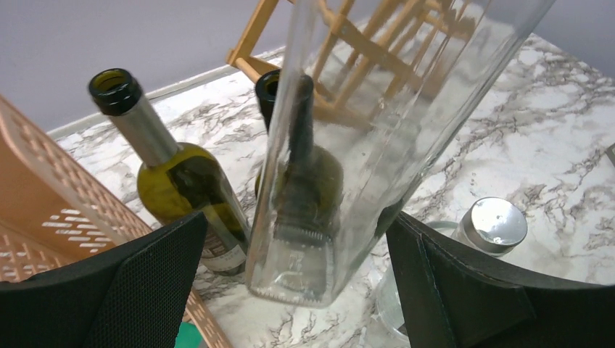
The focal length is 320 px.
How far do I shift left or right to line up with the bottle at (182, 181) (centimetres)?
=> left: 9.5cm
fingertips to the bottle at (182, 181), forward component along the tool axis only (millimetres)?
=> about 79mm
